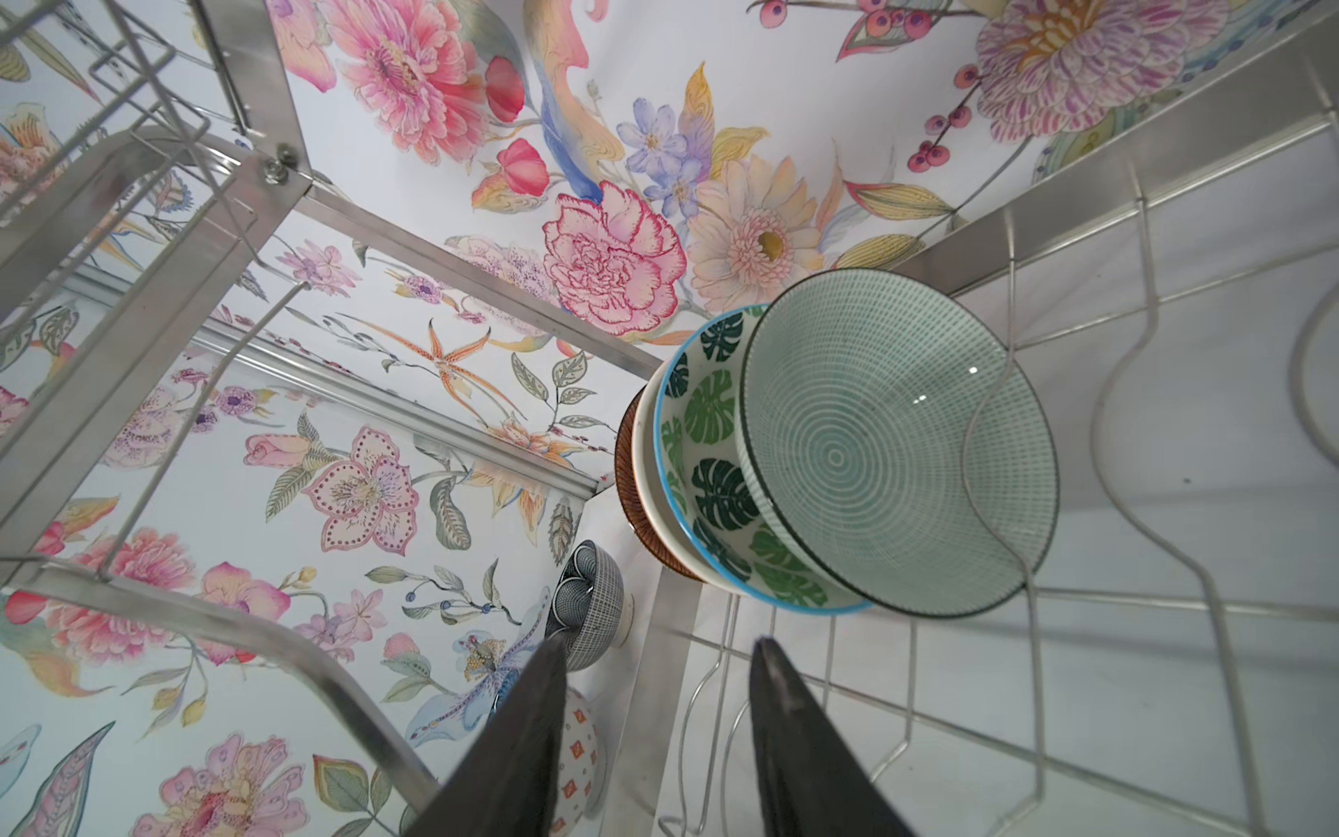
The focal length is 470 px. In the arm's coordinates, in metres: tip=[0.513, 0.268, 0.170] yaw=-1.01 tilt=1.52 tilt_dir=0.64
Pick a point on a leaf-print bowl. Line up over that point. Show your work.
Leaf-print bowl: pixel (706, 465)
Where the gripper would land: (1095, 819)
Error right in the image ≈ -0.028 m
Error up in the image ≈ 0.117 m
Image right, in the arm's axes = (cos(yaw), sin(yaw)) = (cos(-1.01), sin(-1.01)) = (0.532, -0.847)
Image up, in the arm's axes = (-sin(yaw), cos(yaw)) = (0.847, 0.532)
Move = error right * image right + error up * image up = -0.028 * (0.532, -0.847) + 0.117 * (0.847, 0.532) = (0.084, 0.086) m
Target = tip + move = (0.513, 0.268) + (0.084, 0.086) = (0.597, 0.354) m
Length of the move = sqrt(0.084^2 + 0.086^2) = 0.120 m
Lined up before moving (within 0.02 m)? 0.120 >= 0.02, so no
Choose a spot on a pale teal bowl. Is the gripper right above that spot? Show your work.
Pale teal bowl: pixel (897, 441)
Where the gripper would land: (1095, 819)
Error right in the image ≈ 0.034 m (measured in the arm's xy plane; from this camera angle, the point appears left of the landing spot)
Error up in the image ≈ 0.098 m
Image right, in the arm's axes = (cos(yaw), sin(yaw)) = (cos(-1.01), sin(-1.01)) = (0.532, -0.847)
Image up, in the arm's axes = (-sin(yaw), cos(yaw)) = (0.847, 0.532)
Move = error right * image right + error up * image up = 0.034 * (0.532, -0.847) + 0.098 * (0.847, 0.532) = (0.101, 0.023) m
Target = tip + move = (0.513, 0.268) + (0.101, 0.023) = (0.614, 0.291) m
Length of the move = sqrt(0.101^2 + 0.023^2) = 0.104 m
Lined up (within 0.02 m)? 0.104 >= 0.02, so no
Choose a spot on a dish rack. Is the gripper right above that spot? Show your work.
Dish rack: pixel (1159, 190)
Where the gripper would land: (1095, 819)
Error right in the image ≈ 0.141 m
Error up in the image ≈ 0.100 m
Image right, in the arm's axes = (cos(yaw), sin(yaw)) = (cos(-1.01), sin(-1.01)) = (0.532, -0.847)
Image up, in the arm's axes = (-sin(yaw), cos(yaw)) = (0.847, 0.532)
Move = error right * image right + error up * image up = 0.141 * (0.532, -0.847) + 0.100 * (0.847, 0.532) = (0.160, -0.066) m
Target = tip + move = (0.513, 0.268) + (0.160, -0.066) = (0.673, 0.202) m
Length of the move = sqrt(0.160^2 + (-0.066)^2) = 0.173 m
Lined up (within 0.02 m)? 0.173 >= 0.02, so no
